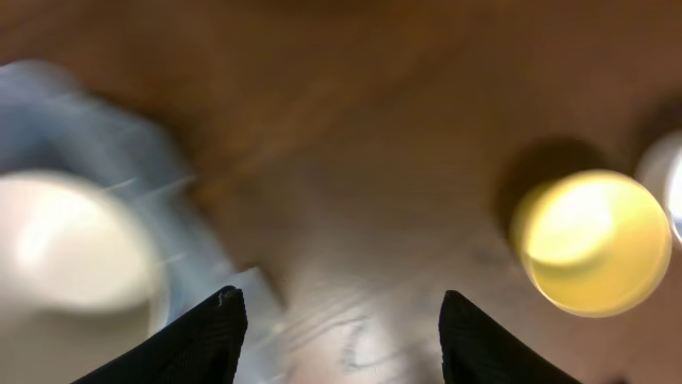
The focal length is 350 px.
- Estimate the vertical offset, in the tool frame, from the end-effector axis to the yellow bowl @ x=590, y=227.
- Shift 3.9 inches down.
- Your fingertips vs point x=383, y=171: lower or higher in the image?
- In the image, the fingertips appear lower than point x=383, y=171.
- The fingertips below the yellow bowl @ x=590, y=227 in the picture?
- Yes.
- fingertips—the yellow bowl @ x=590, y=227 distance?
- I estimate 13.3 inches.
